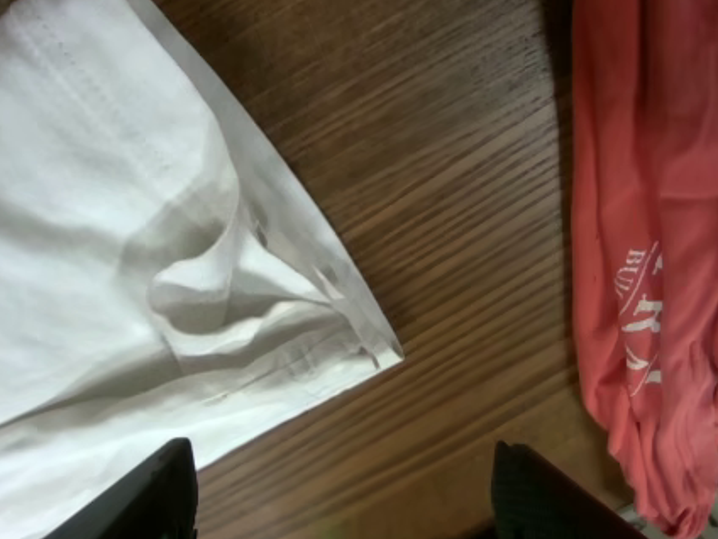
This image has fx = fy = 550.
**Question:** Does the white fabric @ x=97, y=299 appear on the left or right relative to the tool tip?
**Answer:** left

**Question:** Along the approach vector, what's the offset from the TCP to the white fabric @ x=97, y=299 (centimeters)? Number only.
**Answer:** 8.6

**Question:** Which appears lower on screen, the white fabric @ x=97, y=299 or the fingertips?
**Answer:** the fingertips

